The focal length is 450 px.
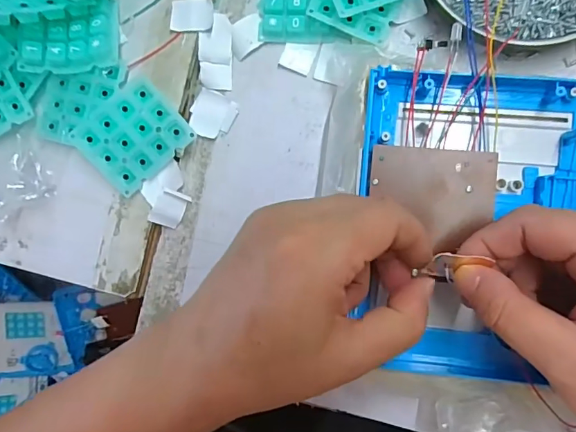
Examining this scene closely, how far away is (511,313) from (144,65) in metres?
0.256

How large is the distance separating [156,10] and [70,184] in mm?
125

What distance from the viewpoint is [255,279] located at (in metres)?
0.171

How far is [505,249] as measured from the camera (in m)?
0.188

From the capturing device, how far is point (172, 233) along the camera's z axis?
11.91 inches

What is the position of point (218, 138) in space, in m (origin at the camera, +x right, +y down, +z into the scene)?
(-0.045, -0.051, 0.298)

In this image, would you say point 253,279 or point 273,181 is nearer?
point 253,279

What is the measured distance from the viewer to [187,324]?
0.189 m

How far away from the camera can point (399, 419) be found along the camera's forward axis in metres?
0.277

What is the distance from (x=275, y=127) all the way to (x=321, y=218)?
13.6 centimetres

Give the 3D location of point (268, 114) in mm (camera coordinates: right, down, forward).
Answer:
(-12, -67, 294)

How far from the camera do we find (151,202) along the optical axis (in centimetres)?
28.9

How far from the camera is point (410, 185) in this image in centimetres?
24.4

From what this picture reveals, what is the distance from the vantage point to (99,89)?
29.1cm

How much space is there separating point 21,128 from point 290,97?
0.561 ft

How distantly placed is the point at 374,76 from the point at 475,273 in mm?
119

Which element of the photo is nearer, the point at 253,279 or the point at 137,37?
the point at 253,279

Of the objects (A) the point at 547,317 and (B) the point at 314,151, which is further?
(B) the point at 314,151

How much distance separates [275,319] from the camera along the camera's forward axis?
16.7 centimetres

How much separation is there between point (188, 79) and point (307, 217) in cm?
16.3

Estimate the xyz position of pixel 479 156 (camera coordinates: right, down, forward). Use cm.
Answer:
(10.4, -3.3, 23.5)
